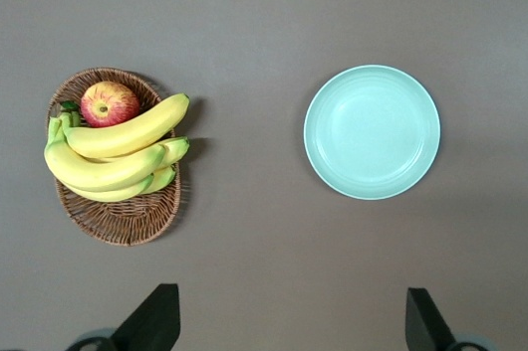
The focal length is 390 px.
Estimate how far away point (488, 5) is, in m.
0.55
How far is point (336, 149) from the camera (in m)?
0.59
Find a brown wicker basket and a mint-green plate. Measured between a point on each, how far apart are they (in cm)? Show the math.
Brown wicker basket: pixel (136, 221), depth ≈ 62.9 cm
Mint-green plate: pixel (371, 124), depth ≈ 58.4 cm
Gap across the image ≈ 40.6 cm
Depth gap = 62.9 - 58.4 = 4.5 cm
Distance = √(gap across the image² + depth gap²) = √(40.6² + 4.5²) = 40.8 cm
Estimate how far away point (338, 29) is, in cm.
56.6
